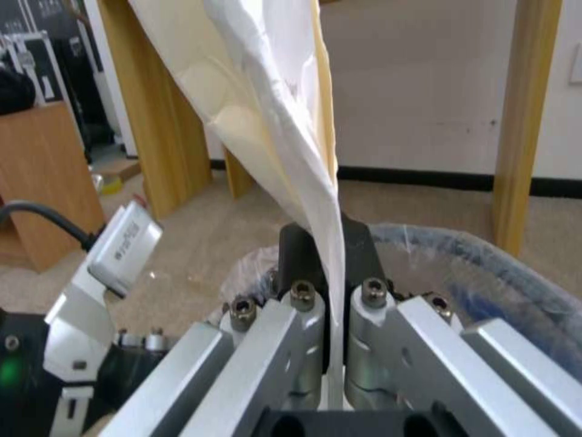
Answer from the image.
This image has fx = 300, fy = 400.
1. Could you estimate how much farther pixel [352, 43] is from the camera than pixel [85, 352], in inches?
41.8 in
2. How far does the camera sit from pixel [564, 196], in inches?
39.9 in
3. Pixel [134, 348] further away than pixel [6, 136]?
no
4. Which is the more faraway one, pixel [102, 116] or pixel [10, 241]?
pixel [102, 116]
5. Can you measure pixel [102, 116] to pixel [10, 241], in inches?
63.9 in
